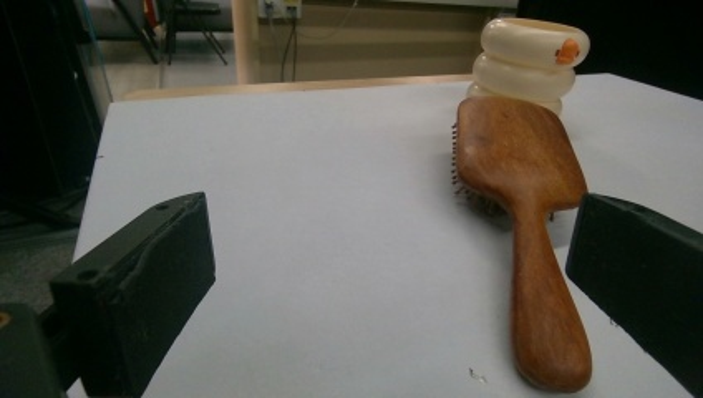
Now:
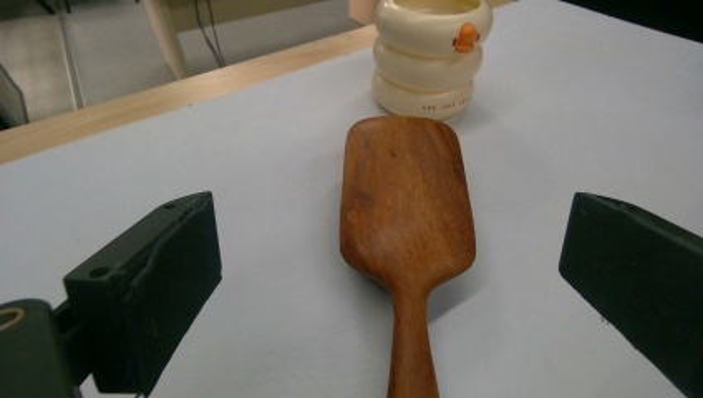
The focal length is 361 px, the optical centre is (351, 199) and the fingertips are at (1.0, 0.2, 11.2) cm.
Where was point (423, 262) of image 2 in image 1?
[542, 186]
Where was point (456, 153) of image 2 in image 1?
[561, 127]
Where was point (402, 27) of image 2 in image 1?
[509, 38]
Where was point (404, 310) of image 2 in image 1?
[526, 216]
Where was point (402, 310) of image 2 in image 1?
[523, 217]
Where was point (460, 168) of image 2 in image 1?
[566, 136]
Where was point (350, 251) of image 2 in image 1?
[470, 172]
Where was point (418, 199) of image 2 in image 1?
[532, 145]
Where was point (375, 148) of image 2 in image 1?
[488, 111]
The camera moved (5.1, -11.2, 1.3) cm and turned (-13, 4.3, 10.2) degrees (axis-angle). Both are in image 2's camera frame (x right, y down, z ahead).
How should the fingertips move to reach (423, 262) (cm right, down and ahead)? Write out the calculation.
Match in image 1: (542, 186)
Lens distortion: small
Corrected for the turn = (542, 186) rotated by (13, -4.3, -10.2) degrees = (504, 72)
Shift in y = 72 - 262 = -190 px
Pixels from centre = 72 - 199 = -127 px
Depth = (focal length * move down - pixels from centre * move ahead) / shift = (361 * (-11.2) - (-127) * 1.3) / (-190) = (-4043.2 - (-165.1)) / (-190) = -3878.1 / (-190) = 20.4 cm
Right of the camera = (x - centre x) * depth / focal length = (423 - 351) * 20.4 / 361 = 4.1 cm
Down from the camera = (y - centre y) * depth / focal length = (262 - 199) * 20.4 / 361 = 3.6 cm
Offset = (right, down, depth) - fingertips = (4.1, 3.6, 20.4) - (1.0, 0.2, 11.2) = (3.1, 3.4, 9.2) cm
Would closing now pinch that exact spot? no
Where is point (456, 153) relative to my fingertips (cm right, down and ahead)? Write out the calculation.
Match in image 1: (561, 127)
Lens distortion: small
Corrected for the turn = (561, 127) rotated by (13, -4.3, -10.2) degrees = (518, 5)
Shift in y = 5 - 153 = -148 px
Pixels from centre = 5 - 199 = -194 px
Depth = (focal length * move down - pixels from centre * move ahead) / shift = (361 * (-11.2) - (-194) * 1.3) / (-148) = (-4043.2 - (-252.2)) / (-148) = -3791 / (-148) = 25.6 cm
Right of the camera = (x - centre x) * depth / focal length = (456 - 351) * 25.6 / 361 = 7.4 cm
Down from the camera = (y - centre y) * depth / focal length = (153 - 199) * 25.6 / 361 = -3.3 cm
Offset = (right, down, depth) - fingertips = (7.4, -3.3, 25.6) - (1.0, 0.2, 11.2) = (6.4, -3.5, 14.4) cm
Would closing now pinch that exact spot? no
